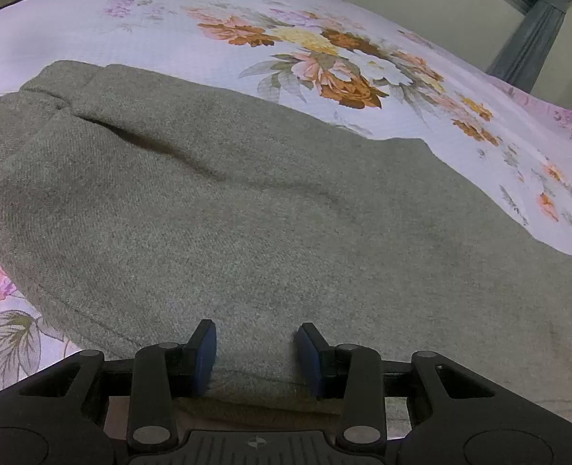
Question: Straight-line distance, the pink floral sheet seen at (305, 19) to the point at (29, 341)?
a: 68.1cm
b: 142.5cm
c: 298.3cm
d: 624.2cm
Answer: a: 68.1cm

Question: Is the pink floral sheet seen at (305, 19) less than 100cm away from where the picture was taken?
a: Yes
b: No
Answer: a: Yes

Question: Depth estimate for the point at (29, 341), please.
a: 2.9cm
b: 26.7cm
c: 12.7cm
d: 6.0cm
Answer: c: 12.7cm

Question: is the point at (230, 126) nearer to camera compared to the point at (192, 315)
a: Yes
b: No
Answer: b: No

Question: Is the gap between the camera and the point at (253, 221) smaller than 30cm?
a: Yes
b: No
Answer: a: Yes

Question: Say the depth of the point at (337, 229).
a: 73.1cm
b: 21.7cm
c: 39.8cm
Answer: b: 21.7cm

